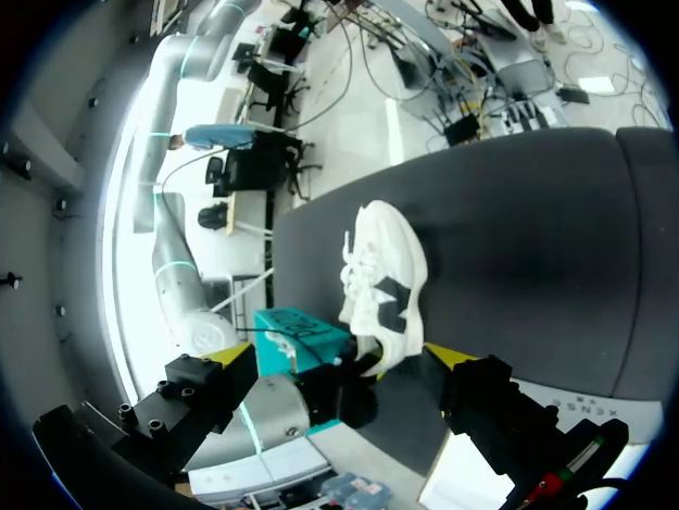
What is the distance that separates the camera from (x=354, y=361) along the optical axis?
0.334 m

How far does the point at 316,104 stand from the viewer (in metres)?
2.373

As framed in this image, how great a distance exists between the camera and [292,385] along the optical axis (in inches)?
9.78

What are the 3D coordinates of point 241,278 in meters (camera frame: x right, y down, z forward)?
(-1.340, 0.322, 2.940)

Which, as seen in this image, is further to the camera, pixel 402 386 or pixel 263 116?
pixel 263 116

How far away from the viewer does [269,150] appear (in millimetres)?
2075

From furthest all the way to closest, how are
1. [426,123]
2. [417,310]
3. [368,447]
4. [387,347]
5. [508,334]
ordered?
1. [368,447]
2. [426,123]
3. [417,310]
4. [387,347]
5. [508,334]

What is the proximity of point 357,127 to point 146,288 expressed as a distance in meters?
3.218

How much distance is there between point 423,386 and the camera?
0.373 m

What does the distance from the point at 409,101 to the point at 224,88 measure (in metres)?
3.678

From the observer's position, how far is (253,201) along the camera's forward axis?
125.20 inches

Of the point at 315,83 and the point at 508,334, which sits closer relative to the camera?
the point at 508,334

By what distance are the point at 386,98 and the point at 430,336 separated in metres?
1.764

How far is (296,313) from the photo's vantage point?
2.528 ft

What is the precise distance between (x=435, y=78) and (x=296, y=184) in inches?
75.78

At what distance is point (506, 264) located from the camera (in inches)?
10.39

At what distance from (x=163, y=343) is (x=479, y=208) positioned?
3.631 metres

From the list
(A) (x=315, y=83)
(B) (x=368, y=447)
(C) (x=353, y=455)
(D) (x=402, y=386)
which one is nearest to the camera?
(D) (x=402, y=386)

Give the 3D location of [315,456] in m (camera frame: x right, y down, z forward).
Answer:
(-0.325, 2.666, 2.166)

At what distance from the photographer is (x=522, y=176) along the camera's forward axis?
0.776ft

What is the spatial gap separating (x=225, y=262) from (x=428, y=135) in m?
2.879

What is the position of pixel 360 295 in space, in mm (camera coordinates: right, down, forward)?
(31, 61, 345)

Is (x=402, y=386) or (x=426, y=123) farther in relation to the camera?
(x=426, y=123)
